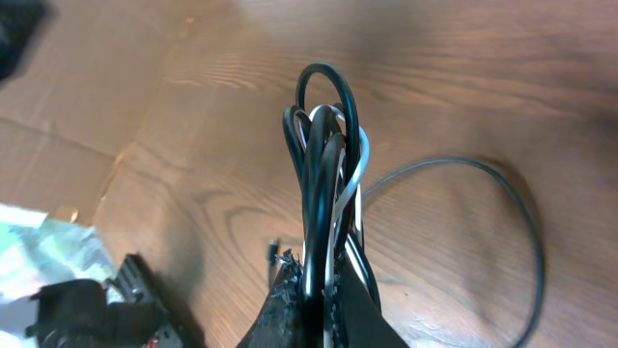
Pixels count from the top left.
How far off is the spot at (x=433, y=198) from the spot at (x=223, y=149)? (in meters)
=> about 0.383 m
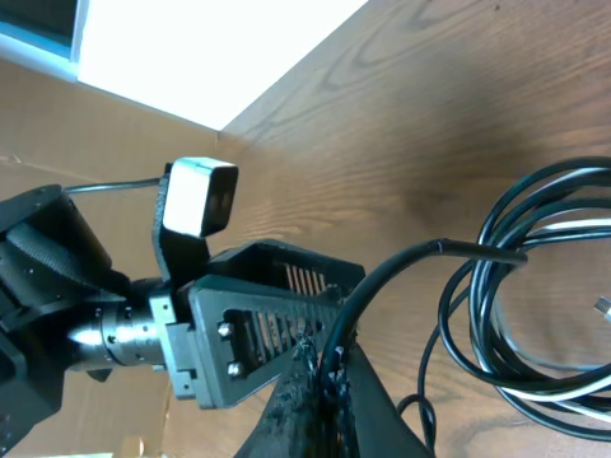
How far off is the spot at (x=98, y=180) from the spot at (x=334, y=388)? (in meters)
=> about 0.988 m
